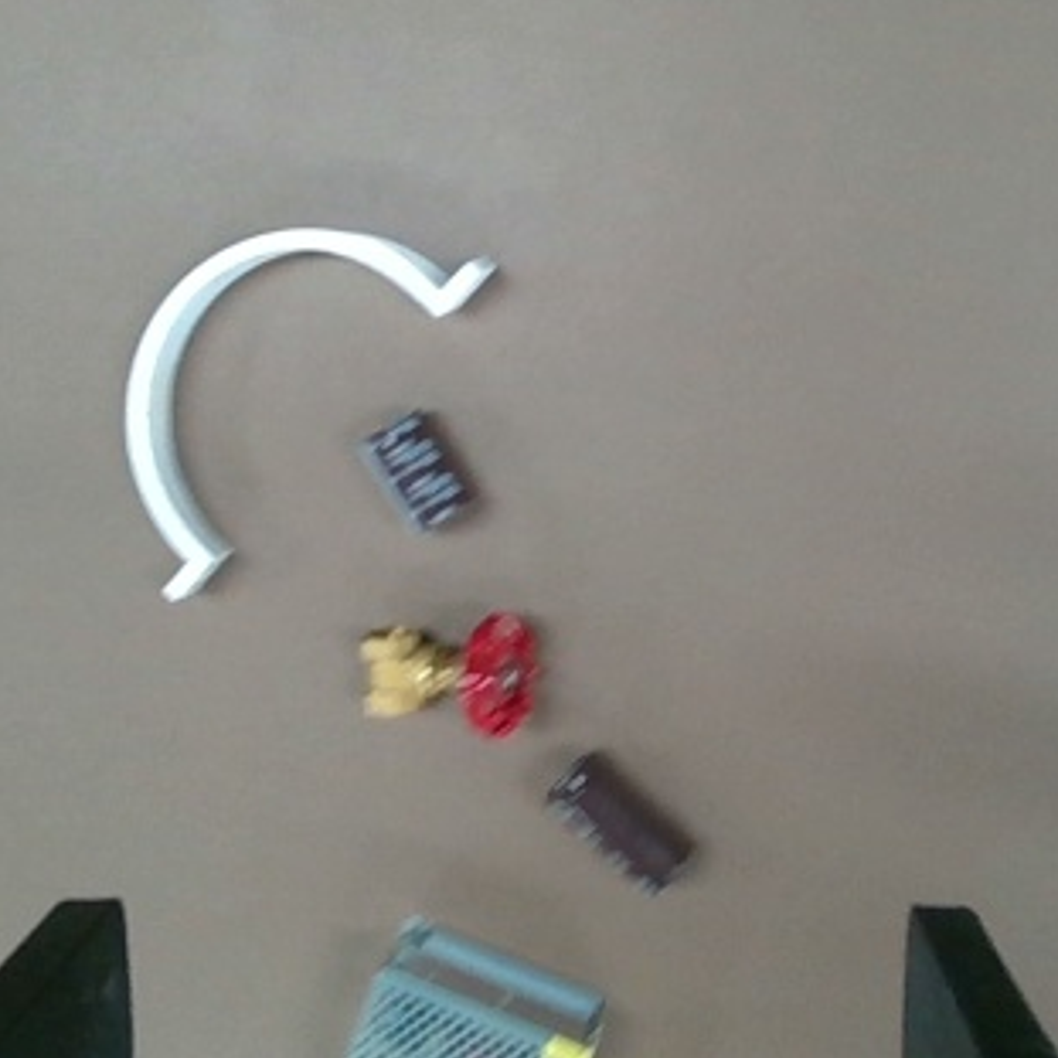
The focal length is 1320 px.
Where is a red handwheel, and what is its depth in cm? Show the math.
Location: (501, 668)
Edges: (489, 736), (509, 612)
Size in the image = √((509 − 489)² + (736 − 612)²) = 126 px
True size ≈ 5.2 cm
Depth = focal length × true size / size in the image = 1320 × 5.2 / 126 = 54.5 cm
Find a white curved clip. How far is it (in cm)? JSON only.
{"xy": [440, 294], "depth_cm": 54.5}
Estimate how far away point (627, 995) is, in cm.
59.8
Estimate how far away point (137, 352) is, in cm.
56.5
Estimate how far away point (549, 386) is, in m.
0.567
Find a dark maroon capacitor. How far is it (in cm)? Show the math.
Location: (600, 804)
Edges: (566, 770), (676, 876)
Size in the image = √((676 − 566)² + (876 − 770)²) = 153 px
True size ≈ 6.5 cm
Depth = focal length × true size / size in the image = 1320 × 6.5 / 153 = 56.1 cm
